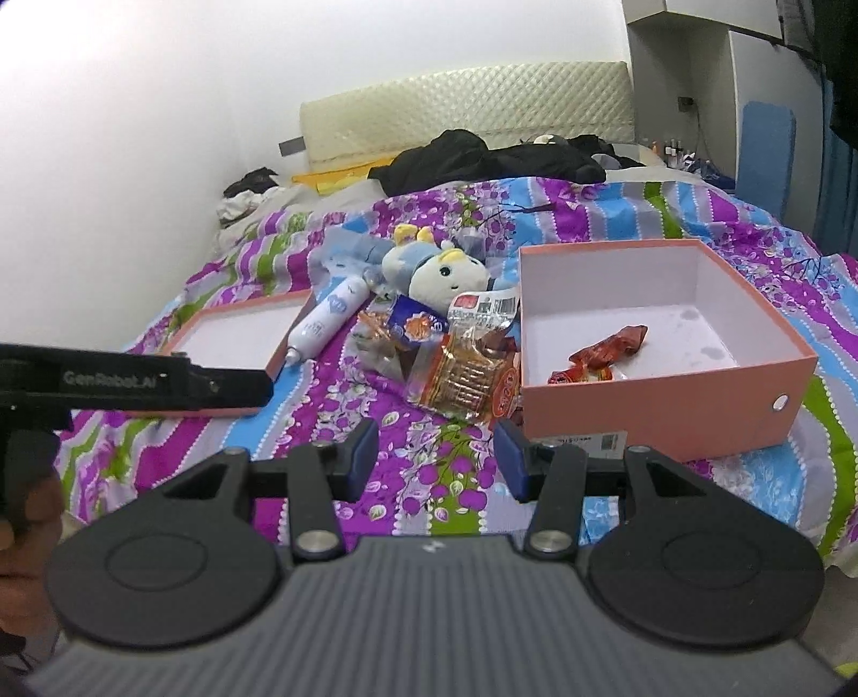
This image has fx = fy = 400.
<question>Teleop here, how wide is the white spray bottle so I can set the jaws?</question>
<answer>5.7 centimeters</answer>
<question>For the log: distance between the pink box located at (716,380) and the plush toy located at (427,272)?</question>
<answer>44.8 centimeters</answer>
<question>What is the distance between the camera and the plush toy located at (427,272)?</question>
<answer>62.0 centimeters</answer>
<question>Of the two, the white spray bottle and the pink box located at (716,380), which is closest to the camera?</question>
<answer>the pink box</answer>
